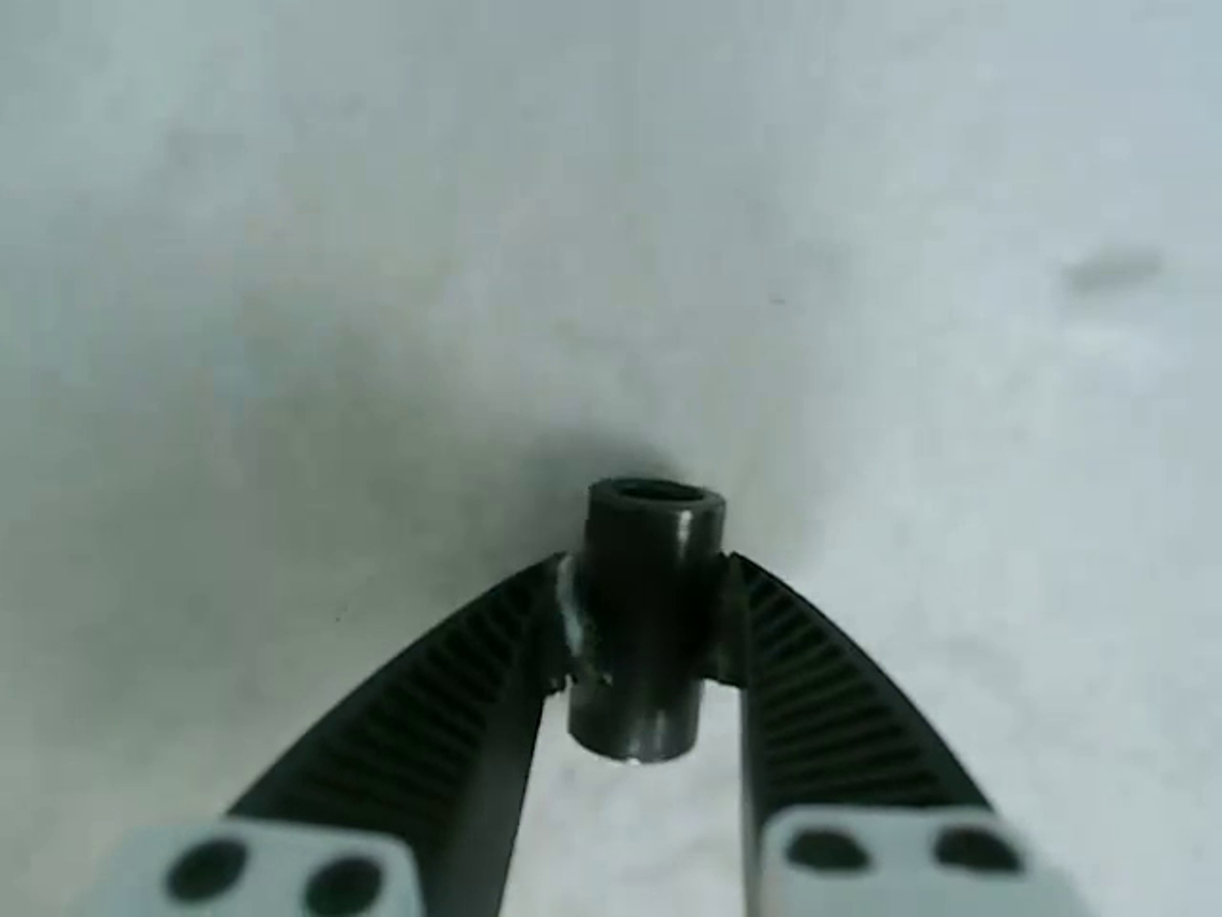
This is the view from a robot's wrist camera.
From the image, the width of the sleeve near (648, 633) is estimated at 2.3 cm.
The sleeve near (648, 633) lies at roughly 12.4 cm from the camera.
